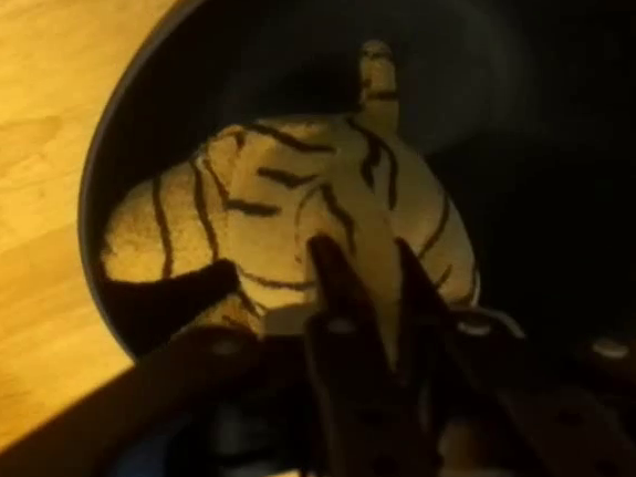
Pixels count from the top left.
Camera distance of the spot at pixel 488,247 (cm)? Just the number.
26.8

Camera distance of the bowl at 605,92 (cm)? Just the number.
24.1

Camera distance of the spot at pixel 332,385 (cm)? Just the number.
10.6

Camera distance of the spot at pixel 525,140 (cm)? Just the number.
26.0

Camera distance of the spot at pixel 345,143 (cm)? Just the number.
18.4

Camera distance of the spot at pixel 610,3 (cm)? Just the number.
22.1

